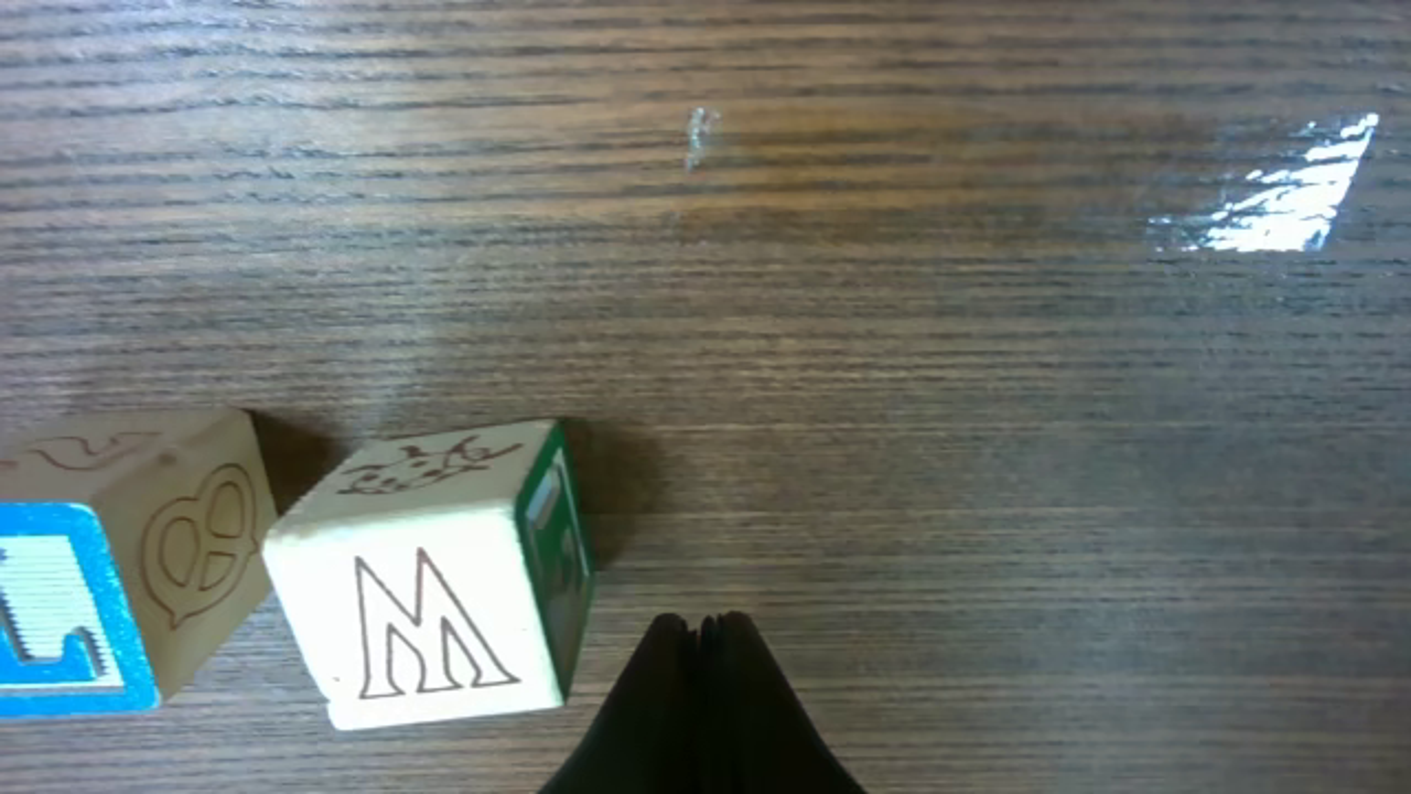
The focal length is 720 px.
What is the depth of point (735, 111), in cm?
9.4
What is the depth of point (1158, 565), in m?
0.117
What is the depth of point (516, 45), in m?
0.091
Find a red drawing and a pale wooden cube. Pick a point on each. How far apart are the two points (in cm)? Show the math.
Red drawing: at (413, 473), depth ~ 9.4 cm
Pale wooden cube: at (428, 563), depth ~ 8.2 cm
Gap across the image ~ 1.1 cm
Depth gap = 9.4 - 8.2 = 1.2 cm
Total distance = sqrt(gap across the image**2 + depth gap**2) = sqrt(1.1**2 + 1.2**2) = 1.6 cm
